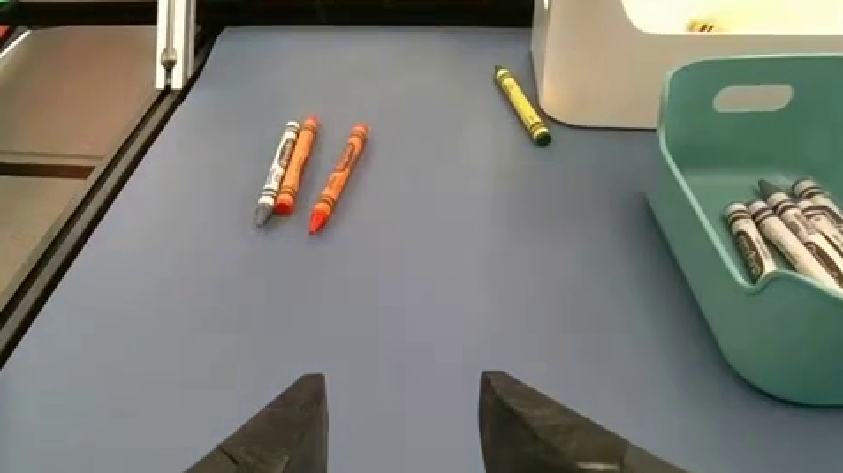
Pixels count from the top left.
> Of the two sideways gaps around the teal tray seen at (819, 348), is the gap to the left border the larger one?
yes
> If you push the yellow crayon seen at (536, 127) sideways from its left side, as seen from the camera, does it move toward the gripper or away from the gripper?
away from the gripper
